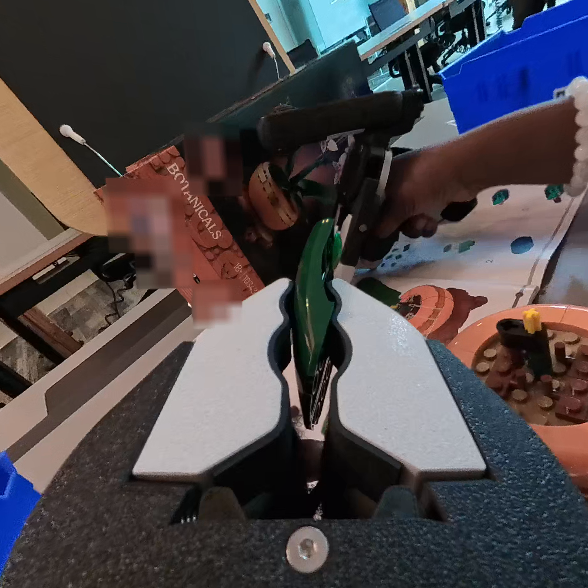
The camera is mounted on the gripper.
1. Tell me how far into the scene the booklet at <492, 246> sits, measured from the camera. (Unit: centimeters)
30.5 cm from the camera.
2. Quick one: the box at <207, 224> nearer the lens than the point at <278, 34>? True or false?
true
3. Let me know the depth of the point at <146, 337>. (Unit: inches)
I'd estimate 19.8 in.
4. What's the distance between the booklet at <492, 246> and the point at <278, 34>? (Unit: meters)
About 5.868 m apart.
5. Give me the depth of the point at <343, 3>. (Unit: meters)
I'd say 4.838 m.
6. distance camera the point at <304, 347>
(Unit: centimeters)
About 10.4 cm from the camera.
